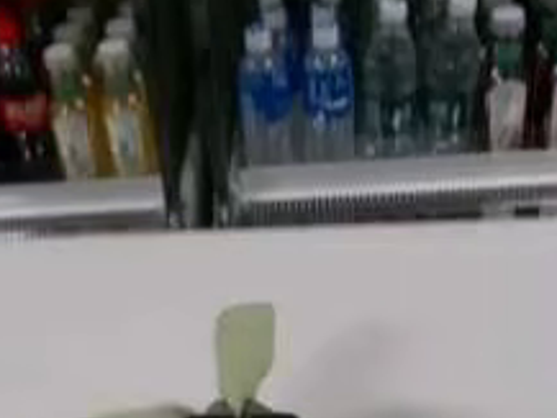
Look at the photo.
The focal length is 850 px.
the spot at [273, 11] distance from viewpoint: 1109 mm
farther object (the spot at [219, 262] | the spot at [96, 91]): the spot at [96, 91]
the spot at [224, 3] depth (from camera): 1019 mm
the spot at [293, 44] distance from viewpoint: 1091 mm
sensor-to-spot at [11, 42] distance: 1059 mm
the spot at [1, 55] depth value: 1063 mm
